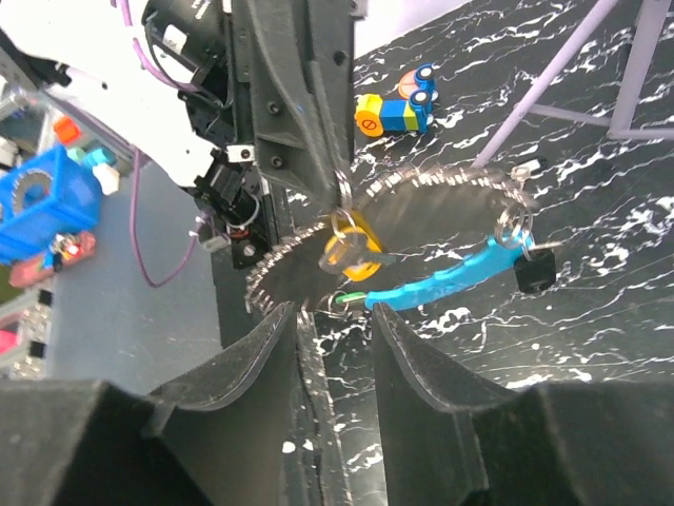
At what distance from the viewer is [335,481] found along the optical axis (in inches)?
19.30

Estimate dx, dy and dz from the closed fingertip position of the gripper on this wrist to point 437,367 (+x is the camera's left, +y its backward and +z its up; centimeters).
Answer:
(-2.3, 6.2, -0.4)

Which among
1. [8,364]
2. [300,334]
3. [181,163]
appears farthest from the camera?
[8,364]

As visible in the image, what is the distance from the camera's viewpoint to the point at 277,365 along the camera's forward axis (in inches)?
4.18

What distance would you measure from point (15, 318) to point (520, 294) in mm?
940

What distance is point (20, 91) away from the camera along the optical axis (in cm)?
117.9

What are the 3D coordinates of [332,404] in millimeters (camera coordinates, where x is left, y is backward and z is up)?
(7, -527, -188)

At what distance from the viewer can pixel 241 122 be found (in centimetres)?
24.4

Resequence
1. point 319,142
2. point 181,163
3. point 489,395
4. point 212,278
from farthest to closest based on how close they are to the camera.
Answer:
point 212,278, point 181,163, point 319,142, point 489,395

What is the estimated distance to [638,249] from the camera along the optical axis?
1.539 ft

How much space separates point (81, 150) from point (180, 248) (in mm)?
443

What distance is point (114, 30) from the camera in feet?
1.17

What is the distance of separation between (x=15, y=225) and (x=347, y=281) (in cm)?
86.8

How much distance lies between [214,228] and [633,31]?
0.70m

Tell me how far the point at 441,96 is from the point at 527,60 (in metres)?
0.14

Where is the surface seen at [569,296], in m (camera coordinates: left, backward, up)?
(-0.269, -0.476, -0.046)

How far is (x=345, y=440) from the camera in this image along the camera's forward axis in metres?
0.50

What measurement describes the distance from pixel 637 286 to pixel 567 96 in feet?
0.96

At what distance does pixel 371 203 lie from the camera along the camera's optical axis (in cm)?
18.1

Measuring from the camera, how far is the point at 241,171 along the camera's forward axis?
61.0cm

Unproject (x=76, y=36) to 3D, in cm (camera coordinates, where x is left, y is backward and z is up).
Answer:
(22.7, -35.4, 19.1)

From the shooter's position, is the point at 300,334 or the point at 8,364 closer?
the point at 300,334

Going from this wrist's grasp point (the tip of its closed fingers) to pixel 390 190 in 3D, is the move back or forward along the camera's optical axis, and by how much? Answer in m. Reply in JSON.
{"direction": "forward", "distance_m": 0.028}

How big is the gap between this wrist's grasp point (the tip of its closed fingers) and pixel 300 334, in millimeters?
451

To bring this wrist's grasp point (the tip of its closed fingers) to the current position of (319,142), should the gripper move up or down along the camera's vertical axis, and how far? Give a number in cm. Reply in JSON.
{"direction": "up", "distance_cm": 7.2}

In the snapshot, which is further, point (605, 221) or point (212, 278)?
point (212, 278)

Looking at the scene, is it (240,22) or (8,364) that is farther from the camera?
(8,364)
